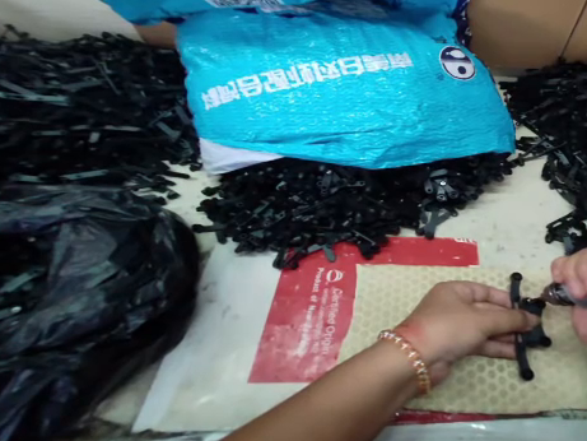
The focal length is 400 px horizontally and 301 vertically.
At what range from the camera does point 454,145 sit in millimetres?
381

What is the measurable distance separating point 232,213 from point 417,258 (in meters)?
0.214

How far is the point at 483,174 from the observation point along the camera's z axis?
42.4 centimetres

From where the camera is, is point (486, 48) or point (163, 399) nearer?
point (163, 399)

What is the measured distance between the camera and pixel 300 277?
0.463 meters

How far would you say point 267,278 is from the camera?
471 mm

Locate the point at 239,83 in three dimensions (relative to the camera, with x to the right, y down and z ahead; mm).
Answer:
(-56, -179, 412)

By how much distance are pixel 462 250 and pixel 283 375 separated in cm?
22.1

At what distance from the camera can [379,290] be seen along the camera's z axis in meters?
0.417

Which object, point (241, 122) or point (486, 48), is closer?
point (241, 122)

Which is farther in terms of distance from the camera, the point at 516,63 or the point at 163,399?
the point at 516,63

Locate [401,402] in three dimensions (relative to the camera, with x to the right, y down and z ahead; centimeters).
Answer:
(7.7, 16.1, 30.8)

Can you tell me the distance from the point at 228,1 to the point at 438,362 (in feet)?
1.403

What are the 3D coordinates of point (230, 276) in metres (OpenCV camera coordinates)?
(-0.056, 0.070, 0.484)

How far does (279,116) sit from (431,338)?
0.290 metres

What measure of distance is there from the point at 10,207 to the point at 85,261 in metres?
0.126

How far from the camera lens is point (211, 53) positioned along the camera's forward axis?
1.399 feet

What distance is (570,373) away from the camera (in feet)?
1.107

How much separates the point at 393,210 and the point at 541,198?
0.204 metres

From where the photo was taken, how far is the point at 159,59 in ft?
1.957

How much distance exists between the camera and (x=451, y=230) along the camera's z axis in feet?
1.480
